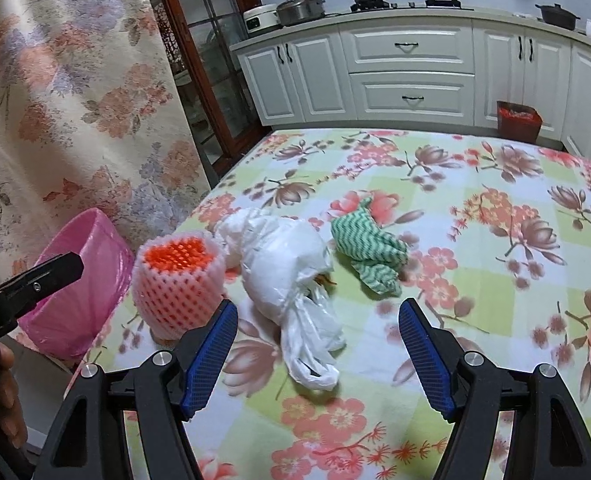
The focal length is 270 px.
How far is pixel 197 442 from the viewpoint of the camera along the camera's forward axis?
0.163m

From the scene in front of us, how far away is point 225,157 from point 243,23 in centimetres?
109.4

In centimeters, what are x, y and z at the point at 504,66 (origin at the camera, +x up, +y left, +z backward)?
(90.8, -106.2, -88.3)

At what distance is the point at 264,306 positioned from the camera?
0.196m

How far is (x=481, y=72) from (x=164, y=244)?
1598 mm

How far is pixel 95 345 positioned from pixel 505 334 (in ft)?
1.429

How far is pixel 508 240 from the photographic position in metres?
0.198

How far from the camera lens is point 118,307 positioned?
300mm

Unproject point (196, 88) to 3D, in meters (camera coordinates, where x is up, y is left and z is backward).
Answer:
(1.063, 0.728, -1.641)

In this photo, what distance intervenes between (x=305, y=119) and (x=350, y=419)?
6.231 feet

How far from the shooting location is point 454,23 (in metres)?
0.869

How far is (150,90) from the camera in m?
0.509

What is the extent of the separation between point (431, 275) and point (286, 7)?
6.168ft

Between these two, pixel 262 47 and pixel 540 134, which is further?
pixel 262 47

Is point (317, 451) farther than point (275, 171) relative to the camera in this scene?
No

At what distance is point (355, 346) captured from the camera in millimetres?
187

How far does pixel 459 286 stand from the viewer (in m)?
0.190

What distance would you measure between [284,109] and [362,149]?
64.61 inches

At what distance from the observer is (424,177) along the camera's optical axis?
292 mm

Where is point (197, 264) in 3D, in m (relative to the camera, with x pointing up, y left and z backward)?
(-0.019, 0.074, -0.198)

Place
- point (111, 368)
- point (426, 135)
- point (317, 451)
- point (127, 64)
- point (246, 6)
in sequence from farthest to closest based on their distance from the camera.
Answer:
point (246, 6)
point (127, 64)
point (426, 135)
point (111, 368)
point (317, 451)

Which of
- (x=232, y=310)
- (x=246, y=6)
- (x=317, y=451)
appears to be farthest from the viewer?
(x=246, y=6)
